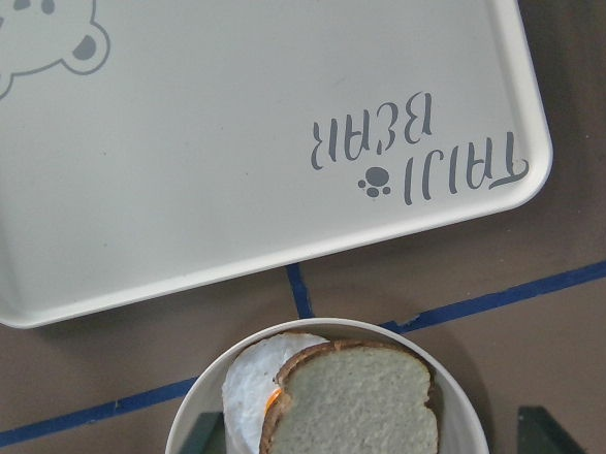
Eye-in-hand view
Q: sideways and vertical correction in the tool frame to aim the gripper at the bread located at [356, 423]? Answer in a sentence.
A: The gripper should go 0.1 centimetres to the right and 5.2 centimetres down.
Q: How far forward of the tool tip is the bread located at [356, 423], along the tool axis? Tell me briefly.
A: It's 10.8 centimetres.
